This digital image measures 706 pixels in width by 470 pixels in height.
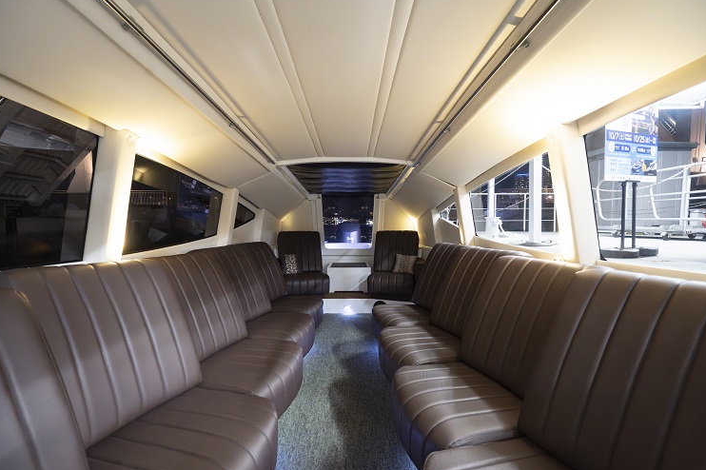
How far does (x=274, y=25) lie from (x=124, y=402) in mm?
1745

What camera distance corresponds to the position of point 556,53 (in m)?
1.11

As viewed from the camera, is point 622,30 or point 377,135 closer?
point 622,30

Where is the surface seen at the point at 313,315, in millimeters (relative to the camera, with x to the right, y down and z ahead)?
(-451, 922, 3123)

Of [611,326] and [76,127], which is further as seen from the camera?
[76,127]

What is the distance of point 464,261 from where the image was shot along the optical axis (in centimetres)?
245

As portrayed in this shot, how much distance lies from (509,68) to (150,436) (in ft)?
7.48

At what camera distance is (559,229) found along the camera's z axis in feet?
6.31

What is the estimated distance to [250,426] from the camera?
1.18 m

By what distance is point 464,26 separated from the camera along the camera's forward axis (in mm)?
1166

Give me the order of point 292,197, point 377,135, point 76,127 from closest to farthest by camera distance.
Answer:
point 76,127 → point 377,135 → point 292,197

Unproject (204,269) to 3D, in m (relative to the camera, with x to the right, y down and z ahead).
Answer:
(-1.16, 0.27, 2.12)

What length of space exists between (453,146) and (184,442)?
8.55 ft

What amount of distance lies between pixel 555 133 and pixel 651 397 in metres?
1.54

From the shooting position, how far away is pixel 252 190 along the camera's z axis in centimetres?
377

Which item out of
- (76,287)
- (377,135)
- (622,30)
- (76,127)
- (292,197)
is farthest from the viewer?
(292,197)

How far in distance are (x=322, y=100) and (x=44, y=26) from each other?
1271 millimetres

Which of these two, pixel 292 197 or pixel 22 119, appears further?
pixel 292 197

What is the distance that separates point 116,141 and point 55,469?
171 cm

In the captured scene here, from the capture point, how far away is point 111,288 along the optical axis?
1302 millimetres

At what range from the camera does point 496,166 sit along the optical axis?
9.10 ft

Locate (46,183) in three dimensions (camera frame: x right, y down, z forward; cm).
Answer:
(-168, -28, 150)

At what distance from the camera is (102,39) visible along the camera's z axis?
3.48ft
